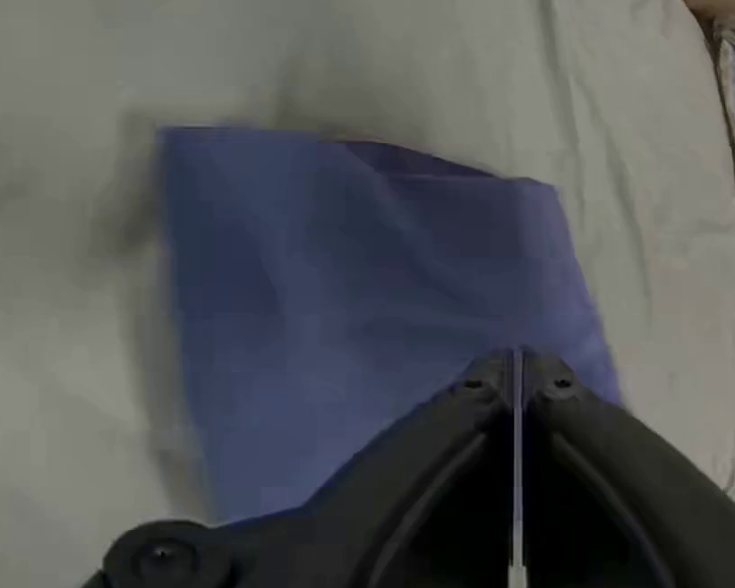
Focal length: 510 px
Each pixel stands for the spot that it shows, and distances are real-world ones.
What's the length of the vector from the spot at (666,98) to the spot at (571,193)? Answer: 25.2 centimetres.
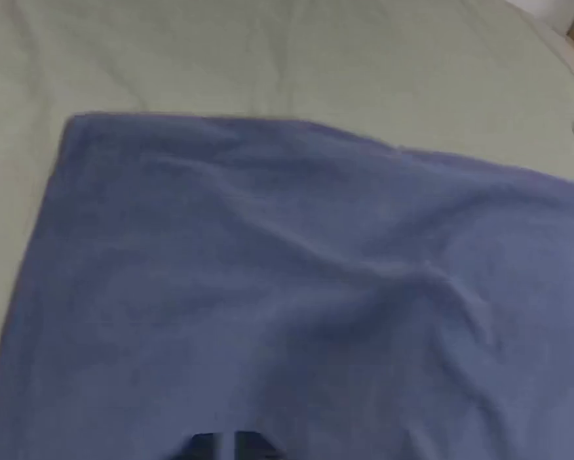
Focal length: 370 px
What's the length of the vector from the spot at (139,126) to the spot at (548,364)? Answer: 27.8 centimetres.
